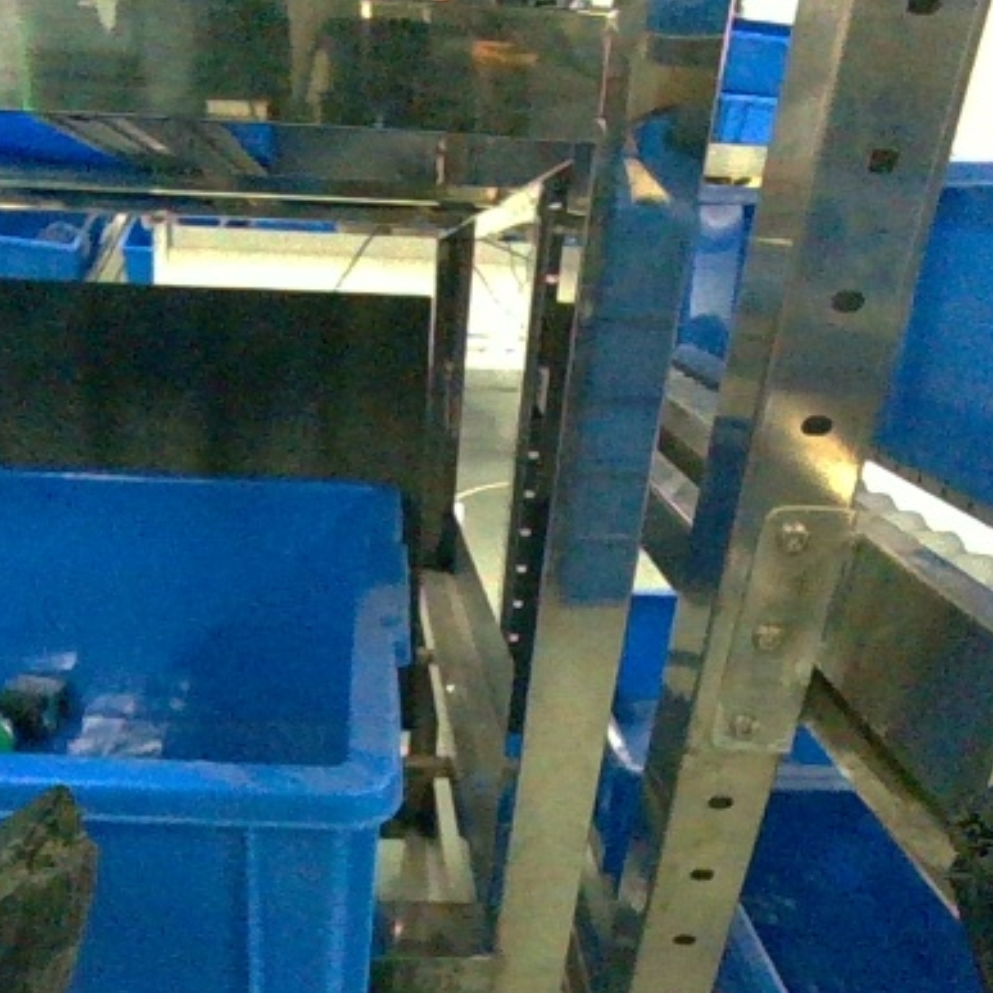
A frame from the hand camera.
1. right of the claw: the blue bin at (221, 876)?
No.
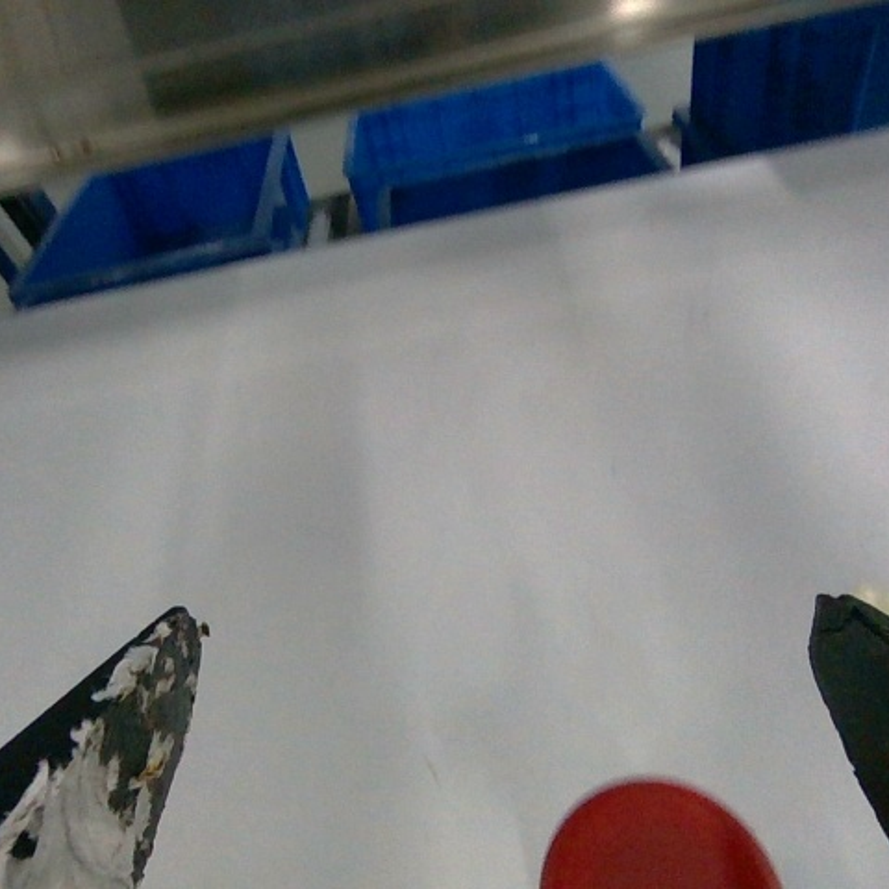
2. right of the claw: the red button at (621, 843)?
Yes.
